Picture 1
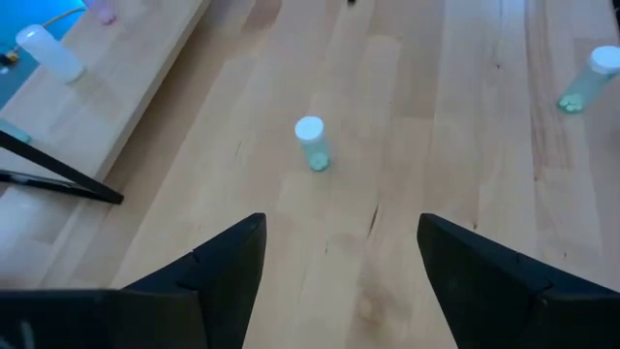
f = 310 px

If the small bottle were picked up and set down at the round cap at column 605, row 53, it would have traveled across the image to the right.
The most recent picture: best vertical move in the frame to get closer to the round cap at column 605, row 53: up
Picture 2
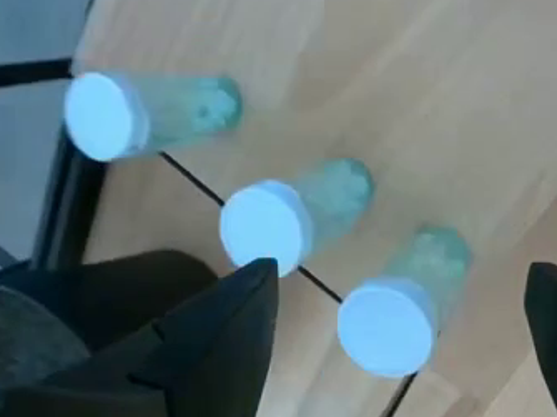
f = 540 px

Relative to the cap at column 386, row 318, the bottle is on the left in the image.
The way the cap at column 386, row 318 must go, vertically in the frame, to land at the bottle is up.
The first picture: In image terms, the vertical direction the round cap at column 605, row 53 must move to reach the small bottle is down.
